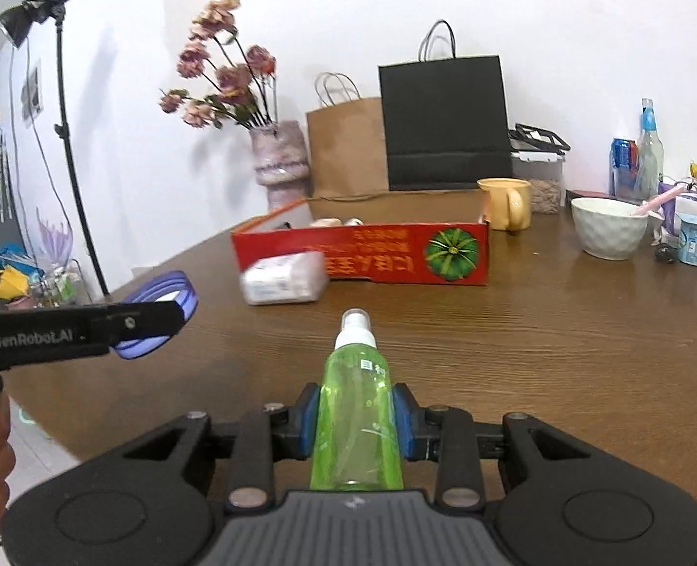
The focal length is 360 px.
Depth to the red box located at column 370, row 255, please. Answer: About 40.6 cm.
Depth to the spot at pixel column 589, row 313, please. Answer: About 29.1 cm.
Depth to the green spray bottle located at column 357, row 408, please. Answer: About 11.2 cm.
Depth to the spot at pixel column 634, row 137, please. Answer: About 57.1 cm.
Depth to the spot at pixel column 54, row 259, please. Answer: About 170.9 cm.
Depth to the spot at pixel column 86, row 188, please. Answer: About 133.0 cm.
